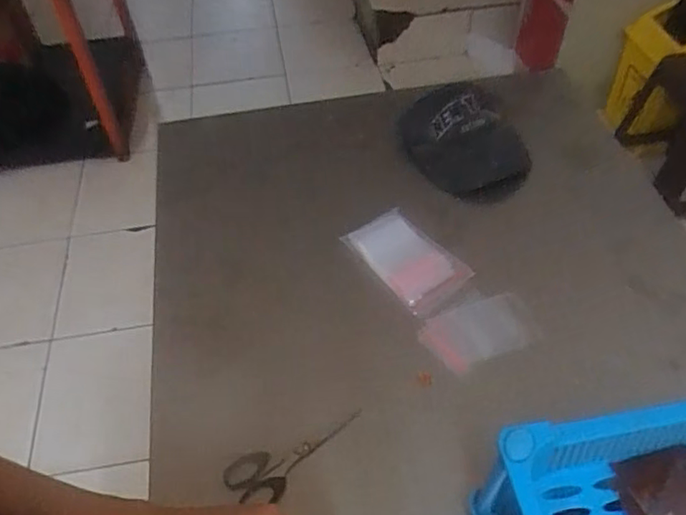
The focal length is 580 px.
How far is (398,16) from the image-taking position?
228.6 cm

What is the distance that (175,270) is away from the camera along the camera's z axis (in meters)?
0.772

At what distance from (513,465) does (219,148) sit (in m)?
0.698

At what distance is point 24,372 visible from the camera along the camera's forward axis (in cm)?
162.2

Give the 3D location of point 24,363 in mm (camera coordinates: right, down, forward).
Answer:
(-915, 304, 1640)

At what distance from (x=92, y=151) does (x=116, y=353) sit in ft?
3.256

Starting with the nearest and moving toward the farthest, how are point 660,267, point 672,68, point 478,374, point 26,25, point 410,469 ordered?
point 410,469 → point 478,374 → point 660,267 → point 672,68 → point 26,25

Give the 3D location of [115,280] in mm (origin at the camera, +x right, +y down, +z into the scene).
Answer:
(-718, 71, 1800)

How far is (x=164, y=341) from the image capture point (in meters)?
0.703

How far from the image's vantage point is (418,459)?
59.8 centimetres

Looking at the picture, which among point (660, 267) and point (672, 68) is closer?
point (660, 267)

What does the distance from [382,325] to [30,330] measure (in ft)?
4.647

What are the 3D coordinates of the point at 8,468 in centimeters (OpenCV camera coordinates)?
(-21.9, 13.7, 37.2)

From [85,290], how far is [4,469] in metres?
1.529

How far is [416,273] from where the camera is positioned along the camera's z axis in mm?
712

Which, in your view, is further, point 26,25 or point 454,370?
point 26,25

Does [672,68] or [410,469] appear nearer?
[410,469]

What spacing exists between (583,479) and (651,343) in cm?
30.6

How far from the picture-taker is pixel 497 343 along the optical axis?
2.204 feet

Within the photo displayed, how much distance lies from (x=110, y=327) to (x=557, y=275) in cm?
139.1

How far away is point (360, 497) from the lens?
570 mm

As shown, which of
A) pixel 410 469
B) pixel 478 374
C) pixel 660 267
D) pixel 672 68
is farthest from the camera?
pixel 672 68

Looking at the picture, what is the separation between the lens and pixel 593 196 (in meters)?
0.752
